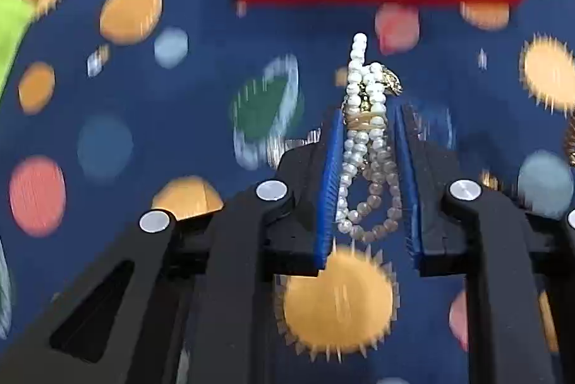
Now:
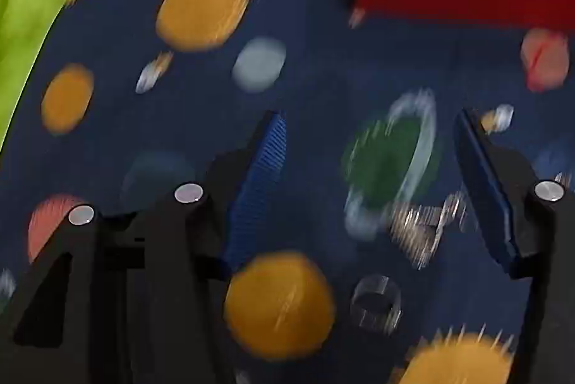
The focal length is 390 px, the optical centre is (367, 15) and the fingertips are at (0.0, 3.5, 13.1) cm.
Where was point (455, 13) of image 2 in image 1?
out of view
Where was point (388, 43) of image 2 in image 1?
[265, 25]
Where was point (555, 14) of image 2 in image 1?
out of view
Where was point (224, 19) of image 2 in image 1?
[147, 18]
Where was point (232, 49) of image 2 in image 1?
[151, 39]
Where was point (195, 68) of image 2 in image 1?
[126, 54]
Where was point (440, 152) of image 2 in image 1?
[303, 101]
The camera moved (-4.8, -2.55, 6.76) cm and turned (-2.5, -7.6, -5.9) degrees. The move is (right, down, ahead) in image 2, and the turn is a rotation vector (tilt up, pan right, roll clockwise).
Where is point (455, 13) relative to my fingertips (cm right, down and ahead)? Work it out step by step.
In image 1: out of view, so can't triangulate
Estimated depth ≈ 21.4 cm
Right of the camera = (x − centre x) × depth / focal length = (455 − 367) × 21.4 / 390 = 4.8 cm
Down from the camera = (y − centre y) × depth / focal length = (13 − 15) × 21.4 / 390 = -0.1 cm
Offset = (right, down, depth) − fingertips = (4.8, -0.1, 21.4) − (0.0, 3.5, 13.1) = (4.8, -3.6, 8.3) cm
Is that point where the fingertips would close? no
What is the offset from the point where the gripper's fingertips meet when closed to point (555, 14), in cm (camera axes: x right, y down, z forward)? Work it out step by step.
In image 1: out of view, so can't triangulate
Estimated depth ≈ 21.4 cm
Right of the camera ≈ 11.3 cm
Down from the camera ≈ -0.1 cm
Offset = (right, down, depth) − fingertips = (11.3, -0.1, 21.4) − (0.0, 3.5, 13.1) = (11.3, -3.6, 8.3) cm
Is that point where the fingertips would close? no
